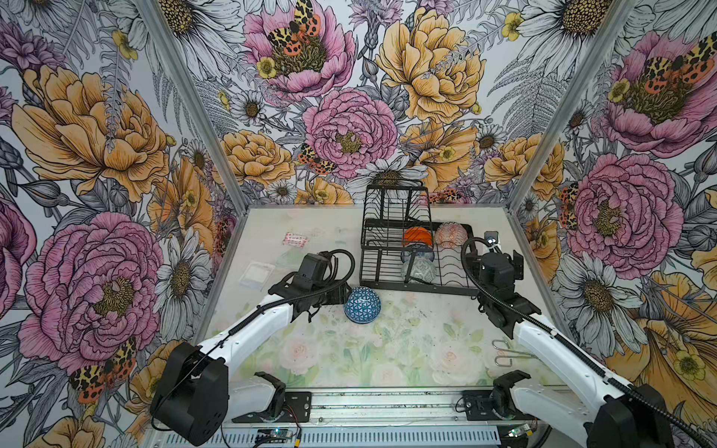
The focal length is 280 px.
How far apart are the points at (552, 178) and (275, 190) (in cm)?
108.0
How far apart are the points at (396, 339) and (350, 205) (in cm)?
62.3
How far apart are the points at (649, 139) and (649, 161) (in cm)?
5.3
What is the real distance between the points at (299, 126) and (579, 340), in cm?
116.2
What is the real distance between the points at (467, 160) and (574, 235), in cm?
44.5
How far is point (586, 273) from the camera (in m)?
0.87
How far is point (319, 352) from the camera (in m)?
0.85
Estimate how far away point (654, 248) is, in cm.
66.9
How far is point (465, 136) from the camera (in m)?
1.03
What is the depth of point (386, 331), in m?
0.89
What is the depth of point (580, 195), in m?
0.89
